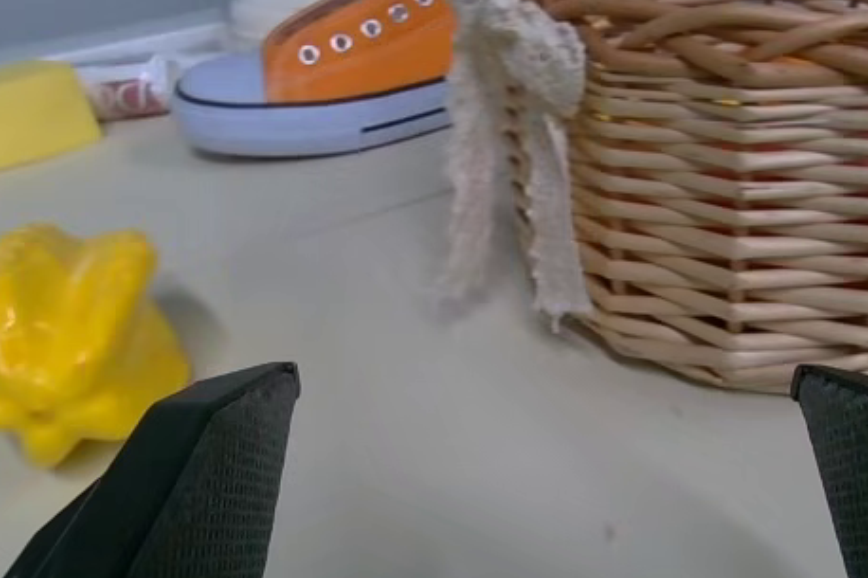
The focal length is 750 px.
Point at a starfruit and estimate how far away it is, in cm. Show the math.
Position in the image: (59, 357)
Opposite edges: (19, 442), (124, 232)
Size in pixels = sqrt((124 - 19)^2 + (442 - 232)^2) = 235 px
Actual size: about 6.8 cm
Distance = focal length * actual size / size in pixels = 750 * 6.8 / 235 = 21.7 cm
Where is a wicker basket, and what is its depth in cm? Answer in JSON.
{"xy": [827, 135], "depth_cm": 16.4}
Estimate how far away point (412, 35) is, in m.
0.405
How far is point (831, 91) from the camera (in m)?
0.159
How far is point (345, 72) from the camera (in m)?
0.394
